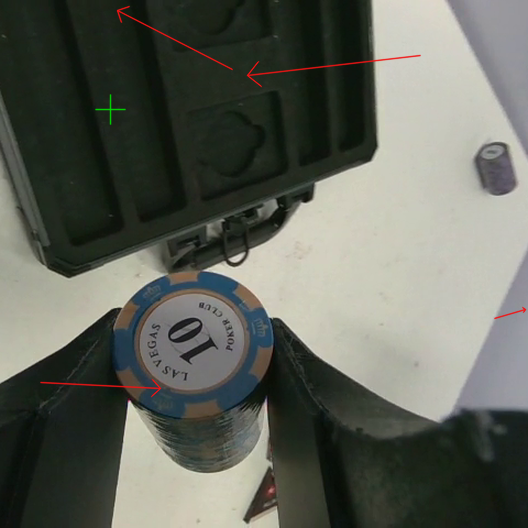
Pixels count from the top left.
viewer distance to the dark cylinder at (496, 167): 66 cm
